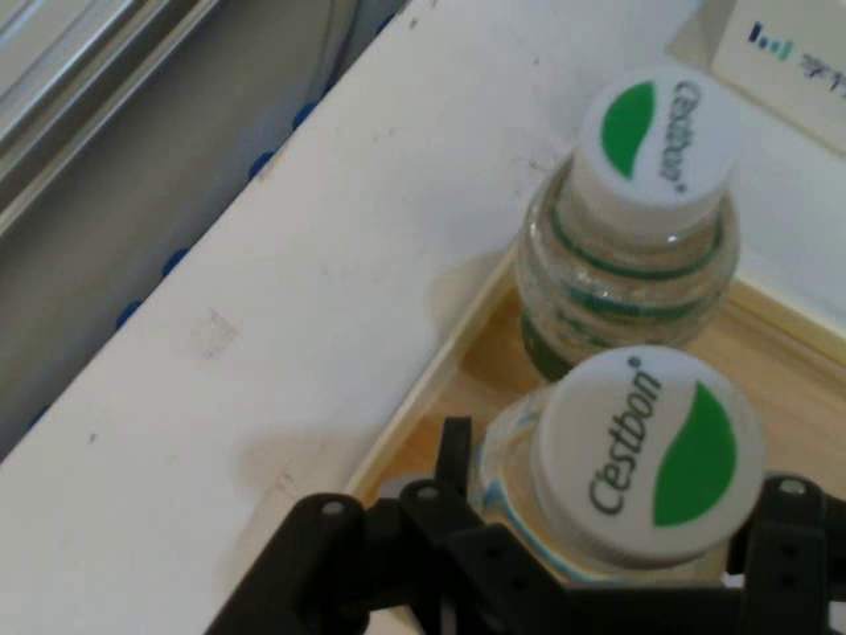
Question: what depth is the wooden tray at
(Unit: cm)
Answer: 32.7 cm

